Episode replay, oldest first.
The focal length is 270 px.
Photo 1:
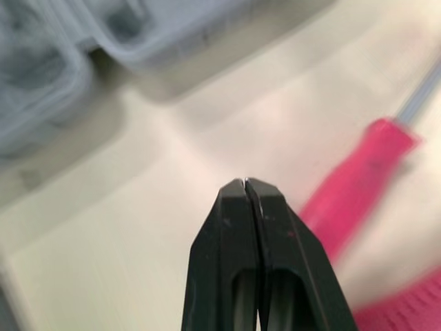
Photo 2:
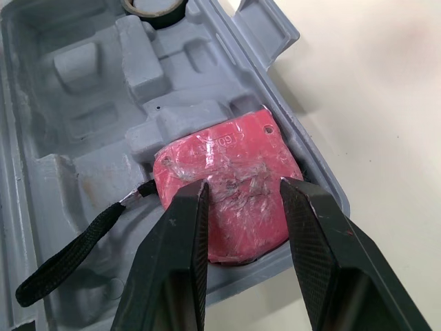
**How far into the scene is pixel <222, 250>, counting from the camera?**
It's about 96 mm away.

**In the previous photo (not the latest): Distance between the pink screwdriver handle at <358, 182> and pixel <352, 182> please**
Close to 2 mm.

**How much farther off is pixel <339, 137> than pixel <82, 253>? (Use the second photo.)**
That's about 27 mm.

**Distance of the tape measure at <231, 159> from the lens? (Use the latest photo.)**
Its depth is about 109 mm.

